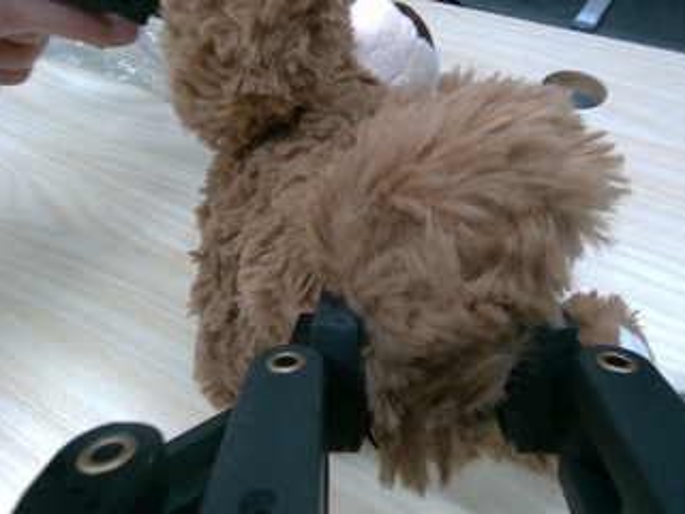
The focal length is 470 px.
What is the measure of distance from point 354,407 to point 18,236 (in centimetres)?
32.0

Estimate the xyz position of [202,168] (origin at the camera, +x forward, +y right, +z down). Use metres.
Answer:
(0.337, -0.098, -0.063)

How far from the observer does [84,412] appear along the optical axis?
0.24 m

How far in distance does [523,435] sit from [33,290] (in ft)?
0.99

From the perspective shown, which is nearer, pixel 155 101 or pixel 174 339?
pixel 174 339

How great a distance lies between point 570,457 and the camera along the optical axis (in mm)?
71

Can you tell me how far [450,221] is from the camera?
0.08m

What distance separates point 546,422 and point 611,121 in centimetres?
32.1

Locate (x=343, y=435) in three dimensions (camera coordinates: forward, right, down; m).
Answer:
(0.081, 0.000, 0.031)

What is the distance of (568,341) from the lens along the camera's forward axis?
76mm

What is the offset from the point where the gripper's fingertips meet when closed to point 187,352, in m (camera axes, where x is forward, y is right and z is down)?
(0.144, -0.101, 0.044)

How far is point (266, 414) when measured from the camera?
0.06m

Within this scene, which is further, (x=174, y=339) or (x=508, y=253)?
(x=174, y=339)

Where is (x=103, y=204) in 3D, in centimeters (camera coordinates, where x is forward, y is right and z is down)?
(32.6, -15.9, -3.5)

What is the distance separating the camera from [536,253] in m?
0.07

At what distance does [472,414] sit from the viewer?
0.263 ft

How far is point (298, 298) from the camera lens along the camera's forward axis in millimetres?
102

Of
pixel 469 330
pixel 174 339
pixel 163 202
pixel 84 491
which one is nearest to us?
pixel 84 491

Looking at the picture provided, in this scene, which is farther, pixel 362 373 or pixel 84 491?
pixel 362 373

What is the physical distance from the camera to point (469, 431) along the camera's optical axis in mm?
81

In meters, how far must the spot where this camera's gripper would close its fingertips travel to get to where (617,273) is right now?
0.20

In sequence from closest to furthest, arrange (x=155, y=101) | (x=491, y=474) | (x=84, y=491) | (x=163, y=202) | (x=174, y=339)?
(x=84, y=491) → (x=491, y=474) → (x=174, y=339) → (x=163, y=202) → (x=155, y=101)

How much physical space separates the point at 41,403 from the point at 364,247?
0.24m

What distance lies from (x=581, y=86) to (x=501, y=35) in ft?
0.30

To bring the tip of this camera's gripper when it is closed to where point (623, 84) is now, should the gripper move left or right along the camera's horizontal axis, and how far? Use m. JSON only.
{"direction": "right", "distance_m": 0.203}

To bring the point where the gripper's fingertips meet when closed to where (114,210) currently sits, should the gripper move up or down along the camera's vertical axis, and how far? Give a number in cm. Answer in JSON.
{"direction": "up", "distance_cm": 3.7}

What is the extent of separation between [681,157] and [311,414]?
0.34 m
